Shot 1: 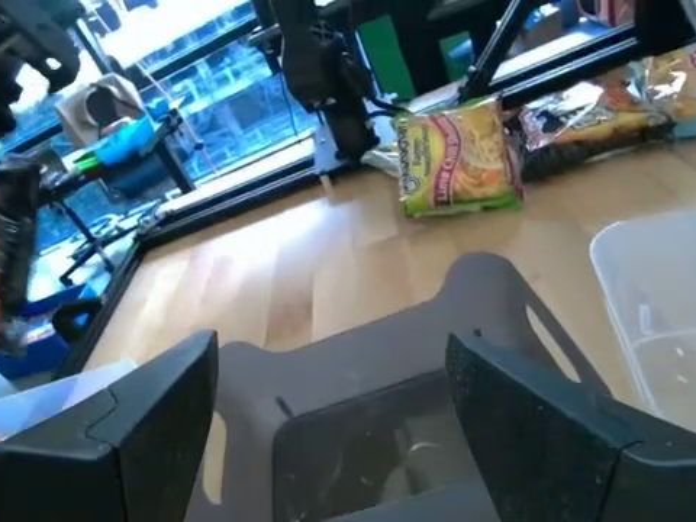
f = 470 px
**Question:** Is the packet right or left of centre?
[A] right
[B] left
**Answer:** [A]

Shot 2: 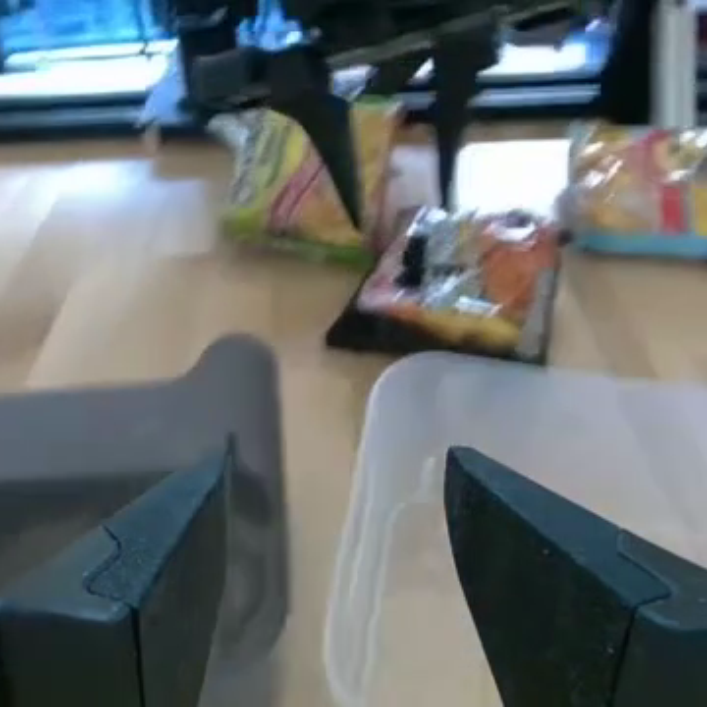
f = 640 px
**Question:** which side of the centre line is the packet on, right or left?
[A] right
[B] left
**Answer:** [A]

